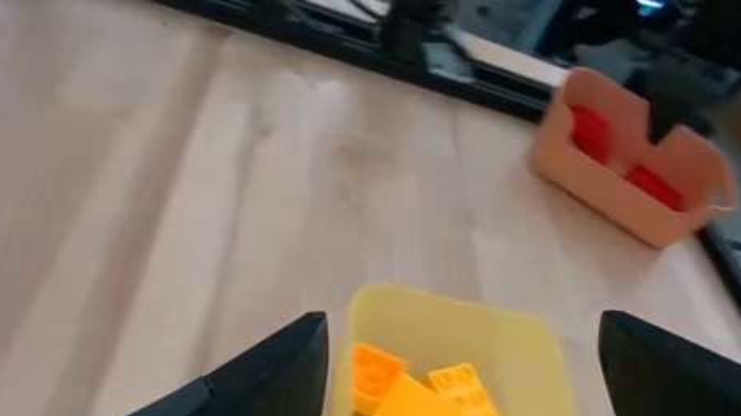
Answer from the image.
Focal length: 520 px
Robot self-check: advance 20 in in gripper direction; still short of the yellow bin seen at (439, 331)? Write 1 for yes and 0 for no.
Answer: 0
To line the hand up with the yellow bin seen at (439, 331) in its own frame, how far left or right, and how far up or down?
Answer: 0.2 in right, 3.9 in down
